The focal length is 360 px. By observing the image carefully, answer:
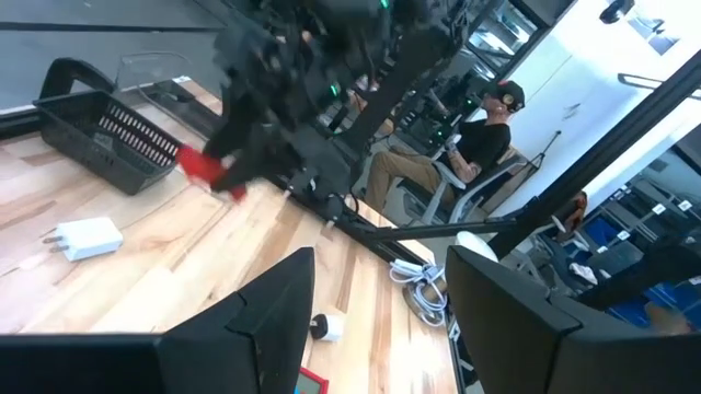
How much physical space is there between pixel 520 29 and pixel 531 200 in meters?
4.236

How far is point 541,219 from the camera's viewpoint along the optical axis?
2.245ft

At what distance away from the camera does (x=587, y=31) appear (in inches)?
150.34

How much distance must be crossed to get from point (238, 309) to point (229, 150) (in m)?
0.264

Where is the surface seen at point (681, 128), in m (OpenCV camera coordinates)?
(3.742, -0.816, 3.994)

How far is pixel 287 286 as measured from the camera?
7.7 cm

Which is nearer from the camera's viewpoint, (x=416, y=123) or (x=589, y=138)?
(x=416, y=123)

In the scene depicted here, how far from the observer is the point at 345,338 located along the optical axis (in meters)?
0.520

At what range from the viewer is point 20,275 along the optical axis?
1.058 feet

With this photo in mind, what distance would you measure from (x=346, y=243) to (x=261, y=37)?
0.517 metres

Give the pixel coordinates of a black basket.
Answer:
[104,138]

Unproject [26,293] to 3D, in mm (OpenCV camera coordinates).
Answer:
(-292, 84, 315)

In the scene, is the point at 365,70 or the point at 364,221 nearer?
the point at 365,70

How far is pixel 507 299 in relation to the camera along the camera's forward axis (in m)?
0.072

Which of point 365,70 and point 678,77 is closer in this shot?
point 365,70

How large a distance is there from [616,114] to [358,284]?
4.553 metres

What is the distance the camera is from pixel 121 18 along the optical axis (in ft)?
9.587

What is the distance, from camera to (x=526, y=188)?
4399mm
